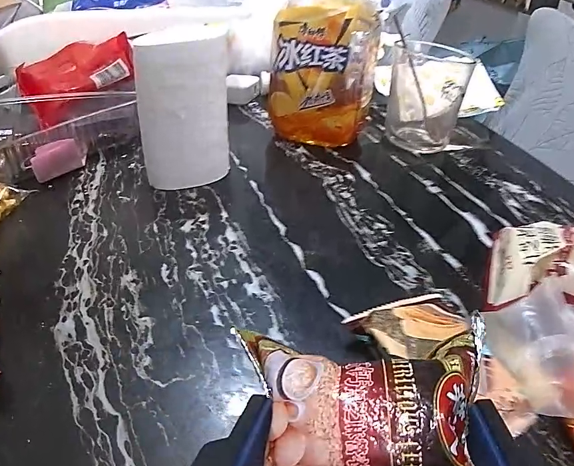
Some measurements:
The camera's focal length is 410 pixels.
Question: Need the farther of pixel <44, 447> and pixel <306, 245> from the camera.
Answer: pixel <306, 245>

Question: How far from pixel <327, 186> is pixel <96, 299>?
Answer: 209 mm

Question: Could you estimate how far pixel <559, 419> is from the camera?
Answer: 177 mm

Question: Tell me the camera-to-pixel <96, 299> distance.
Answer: 249 mm

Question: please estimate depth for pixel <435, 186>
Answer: 364 mm

